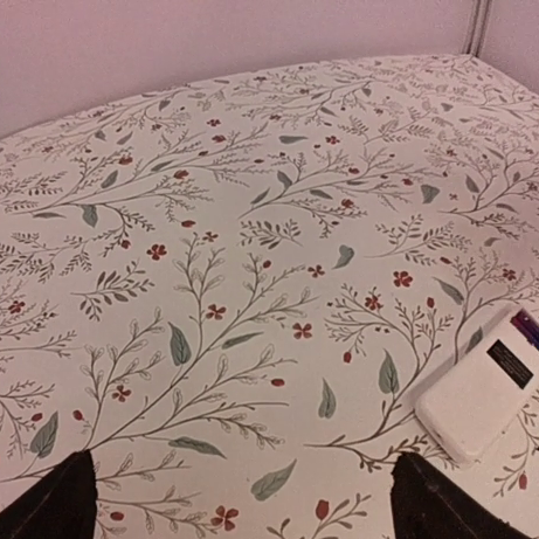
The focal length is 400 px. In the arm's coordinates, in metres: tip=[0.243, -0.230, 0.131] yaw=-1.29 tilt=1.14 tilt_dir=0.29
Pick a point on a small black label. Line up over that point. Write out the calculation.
Small black label: at (499, 353)
Going straight down, the gripper lands at: (249, 518)
Offset right in the picture ~ 0.169 m
Offset up in the picture ~ 0.085 m
Picture right, in the arm's axes = (cos(yaw), sin(yaw)) = (cos(-1.29), sin(-1.29)) = (0.277, -0.961)
Picture up, in the arm's axes = (-sin(yaw), cos(yaw)) = (0.961, 0.277)
Move = offset right * picture right + offset up * picture up = 0.169 * (0.277, -0.961) + 0.085 * (0.961, 0.277) = (0.128, -0.139) m
New position = tip + move = (0.243, -0.230) + (0.128, -0.139) = (0.371, -0.369) m
Distance to move = sqrt(0.128**2 + (-0.139)**2) = 0.189 m
Lined up before the move (within 0.02 m)? 0.189 >= 0.02, so no
